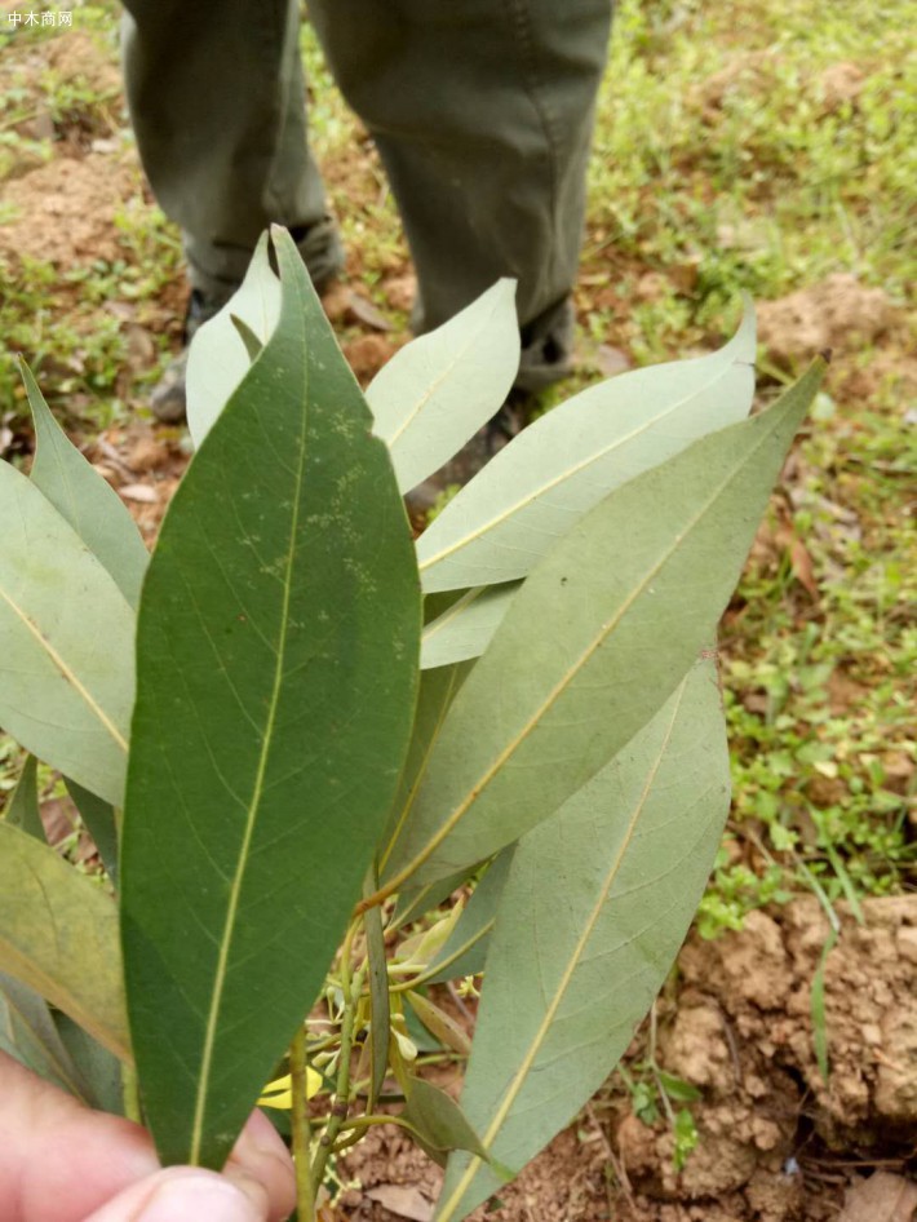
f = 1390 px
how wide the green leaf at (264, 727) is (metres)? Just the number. 0.040
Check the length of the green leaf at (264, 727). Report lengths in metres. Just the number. 0.135
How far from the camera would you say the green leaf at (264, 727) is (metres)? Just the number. 0.203
